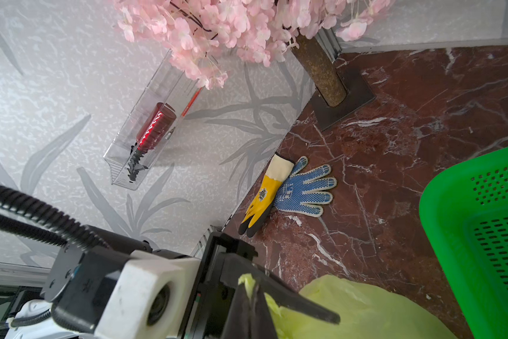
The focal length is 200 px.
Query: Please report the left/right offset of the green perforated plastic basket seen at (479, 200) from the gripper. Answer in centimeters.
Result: right 32.6 cm
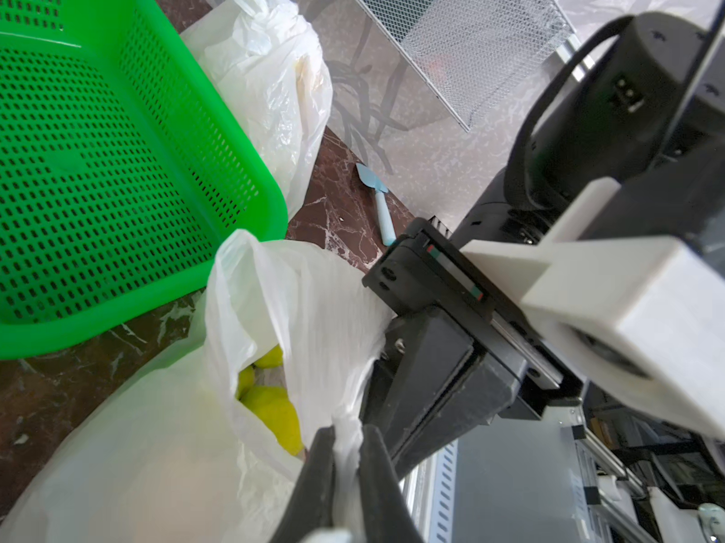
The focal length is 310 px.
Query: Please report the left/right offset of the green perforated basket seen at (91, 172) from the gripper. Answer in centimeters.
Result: left 26.2 cm
